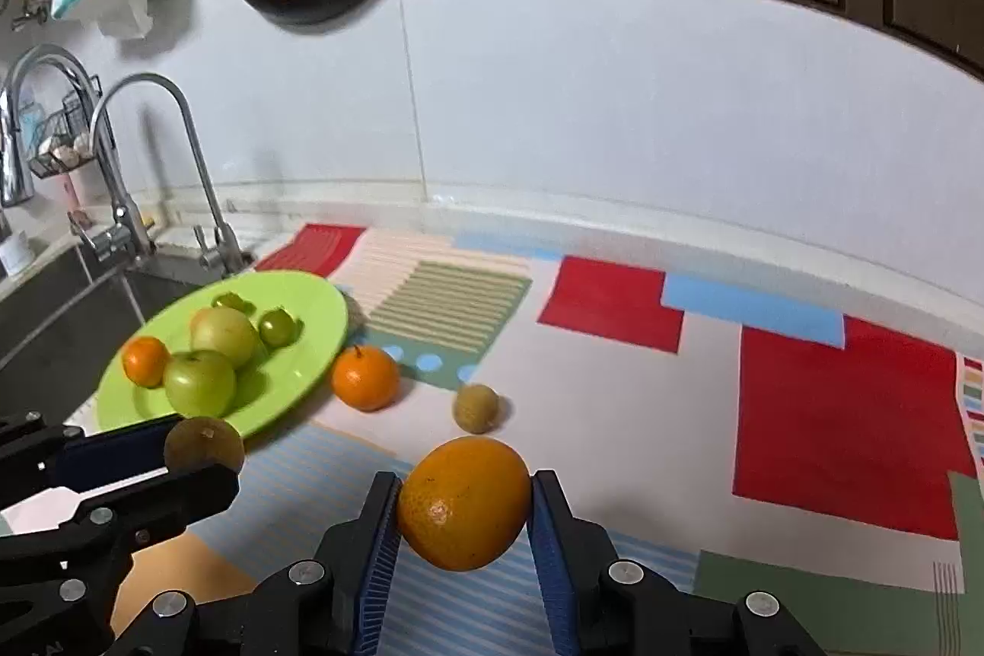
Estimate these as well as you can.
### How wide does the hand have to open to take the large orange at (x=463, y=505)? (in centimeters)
About 3.4 cm.

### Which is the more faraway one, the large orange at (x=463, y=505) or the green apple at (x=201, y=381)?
The green apple, I'd say.

